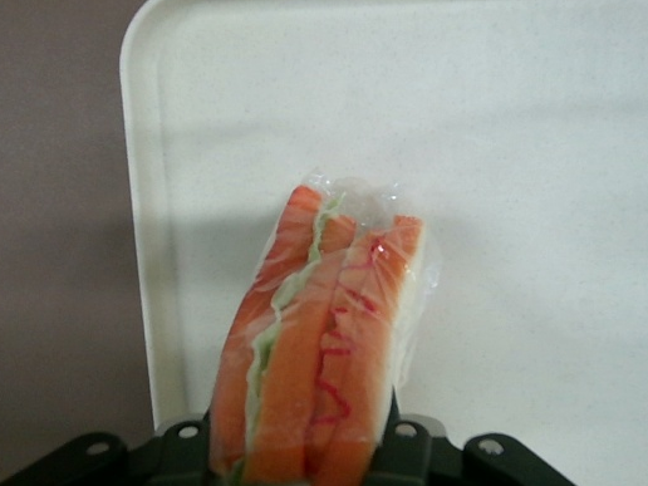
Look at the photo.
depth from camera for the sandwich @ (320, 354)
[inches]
From where the picture was taken, the sandwich @ (320, 354) is about 5in away.

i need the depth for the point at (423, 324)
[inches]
The point at (423, 324) has a depth from the camera of 8in.

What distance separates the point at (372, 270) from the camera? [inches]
The point at (372, 270) sits 6in from the camera.

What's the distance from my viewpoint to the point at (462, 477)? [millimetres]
The depth of the point at (462, 477) is 105mm.

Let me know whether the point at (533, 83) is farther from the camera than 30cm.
Nope

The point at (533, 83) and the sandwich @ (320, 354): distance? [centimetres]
The estimated distance from the sandwich @ (320, 354) to the point at (533, 83) is 14cm.

